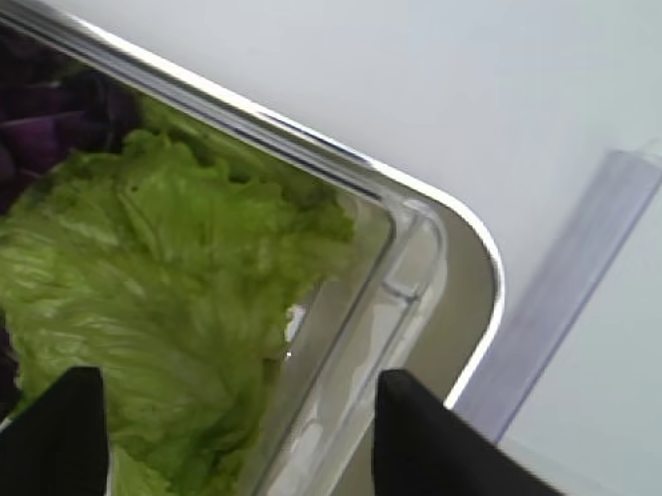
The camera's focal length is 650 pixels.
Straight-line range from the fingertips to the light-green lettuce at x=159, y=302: 5.6cm.
